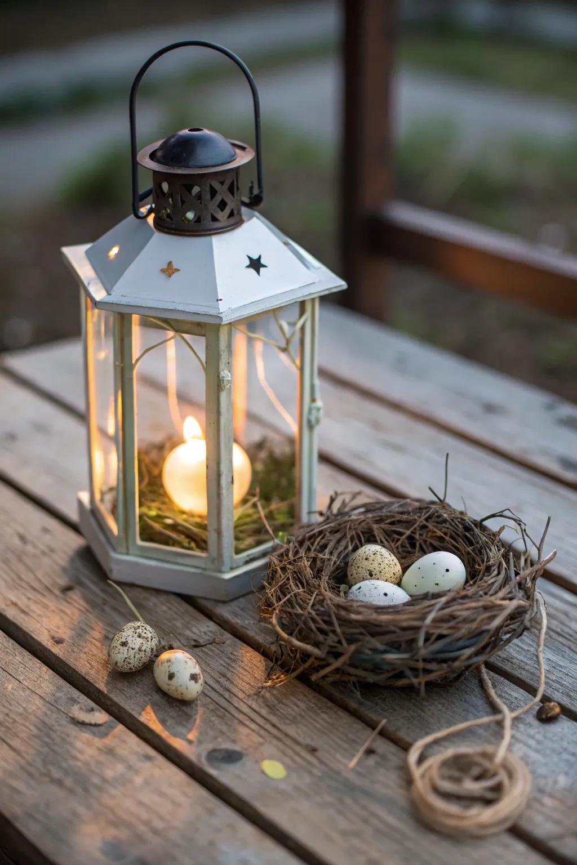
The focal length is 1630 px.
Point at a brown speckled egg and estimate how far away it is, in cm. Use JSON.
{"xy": [373, 565], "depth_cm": 95.9}
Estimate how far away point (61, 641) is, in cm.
99.1
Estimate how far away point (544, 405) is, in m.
1.302
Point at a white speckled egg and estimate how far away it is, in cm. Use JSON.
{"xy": [434, 574], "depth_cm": 94.4}
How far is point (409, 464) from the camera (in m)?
1.200
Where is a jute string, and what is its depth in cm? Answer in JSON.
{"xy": [474, 770], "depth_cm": 87.7}
